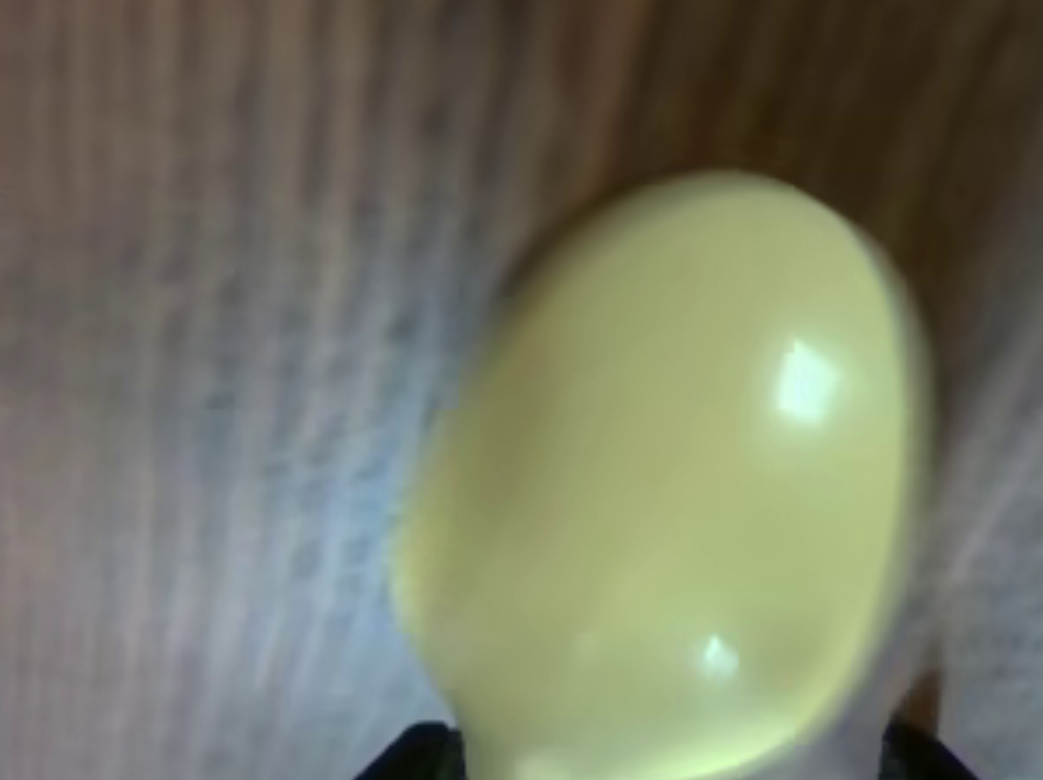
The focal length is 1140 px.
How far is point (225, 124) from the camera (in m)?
0.08
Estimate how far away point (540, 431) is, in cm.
7.8
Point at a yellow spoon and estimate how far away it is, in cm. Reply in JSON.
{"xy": [656, 519], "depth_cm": 7.9}
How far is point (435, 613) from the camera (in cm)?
9.0
